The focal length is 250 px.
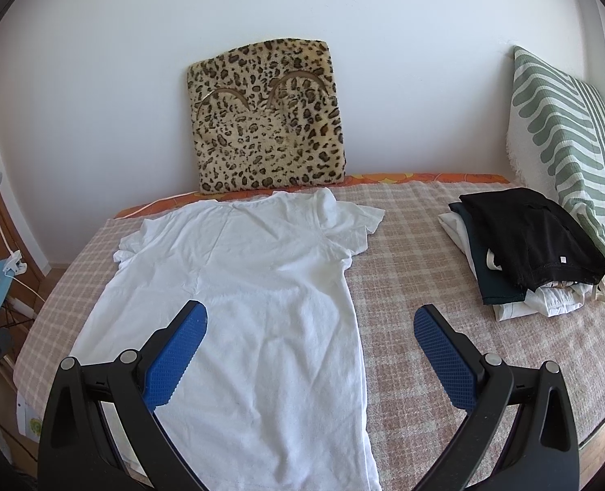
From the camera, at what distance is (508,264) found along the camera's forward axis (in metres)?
0.21

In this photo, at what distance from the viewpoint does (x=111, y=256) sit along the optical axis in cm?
44.8

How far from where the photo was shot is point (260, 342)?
260mm

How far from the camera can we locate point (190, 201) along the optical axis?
0.60 meters

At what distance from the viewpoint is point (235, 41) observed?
0.45 metres

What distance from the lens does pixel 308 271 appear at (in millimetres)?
338

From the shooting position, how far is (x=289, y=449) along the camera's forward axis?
0.544 ft

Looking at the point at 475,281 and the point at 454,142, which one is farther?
the point at 454,142

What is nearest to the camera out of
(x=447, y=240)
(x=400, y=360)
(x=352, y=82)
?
(x=400, y=360)

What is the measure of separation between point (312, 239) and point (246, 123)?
1.113 ft

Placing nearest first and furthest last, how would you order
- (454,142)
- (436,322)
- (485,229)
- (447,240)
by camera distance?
(436,322) → (485,229) → (447,240) → (454,142)

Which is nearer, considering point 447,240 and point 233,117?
point 447,240

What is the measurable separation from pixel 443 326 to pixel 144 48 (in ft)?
2.79

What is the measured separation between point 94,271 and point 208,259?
310 millimetres

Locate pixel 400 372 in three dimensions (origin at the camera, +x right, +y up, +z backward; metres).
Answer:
(0.094, -0.126, -0.210)

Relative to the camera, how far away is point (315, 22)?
41.8cm

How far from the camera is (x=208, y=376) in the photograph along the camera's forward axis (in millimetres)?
229

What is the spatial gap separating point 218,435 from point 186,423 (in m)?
0.04

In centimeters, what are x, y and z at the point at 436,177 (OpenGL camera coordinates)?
(33.0, 16.5, -54.2)

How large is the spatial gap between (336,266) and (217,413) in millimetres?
236

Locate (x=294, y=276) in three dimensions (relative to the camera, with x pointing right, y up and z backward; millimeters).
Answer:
(-10, -41, -330)

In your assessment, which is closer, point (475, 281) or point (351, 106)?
point (475, 281)

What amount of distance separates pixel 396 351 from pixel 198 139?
1.999 feet
